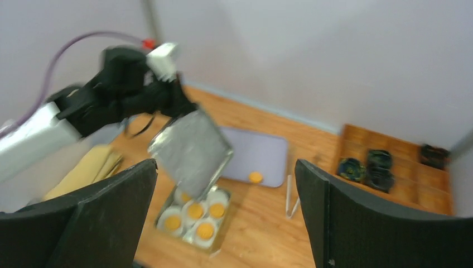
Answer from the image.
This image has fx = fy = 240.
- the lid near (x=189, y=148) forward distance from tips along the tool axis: 261 millimeters
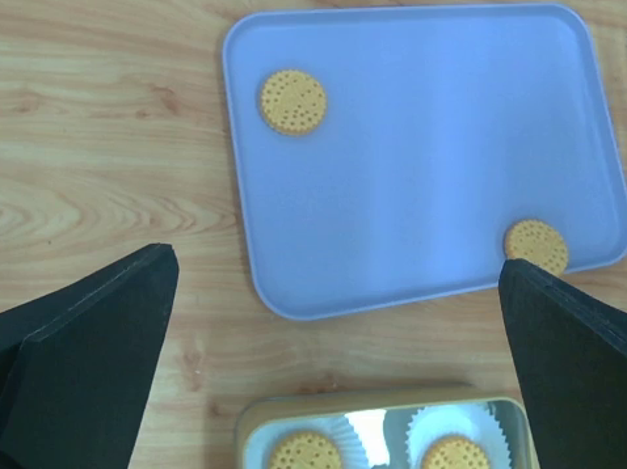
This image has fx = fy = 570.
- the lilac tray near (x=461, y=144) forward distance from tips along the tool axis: 231 millimeters
